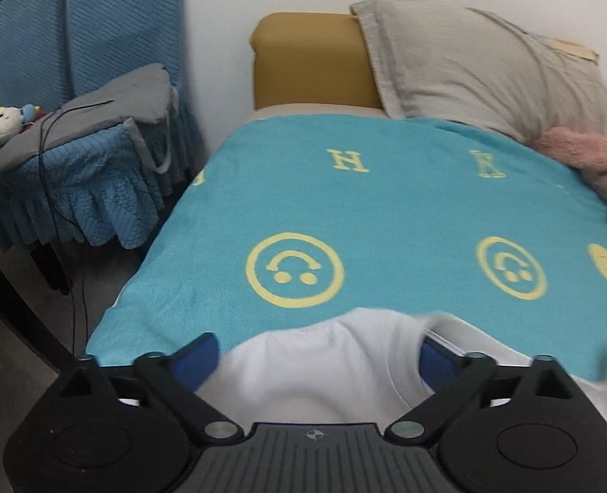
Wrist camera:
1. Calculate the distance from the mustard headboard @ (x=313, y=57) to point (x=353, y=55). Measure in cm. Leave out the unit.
7.8
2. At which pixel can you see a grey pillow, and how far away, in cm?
(x=483, y=62), 42.6 cm
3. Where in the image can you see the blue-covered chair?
(x=78, y=168)
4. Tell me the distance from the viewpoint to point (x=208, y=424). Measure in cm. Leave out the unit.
6.0
